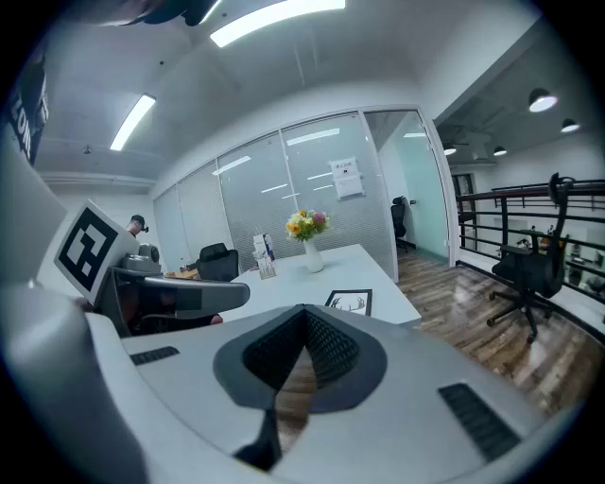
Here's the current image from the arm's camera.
As far as I can tell, pixel <260, 238> is 1.33 m from the camera.
From the lens, pixel <425, 240> is about 2.11 m away.
The z-distance from the camera to pixel <420, 225> is 2.22 m.
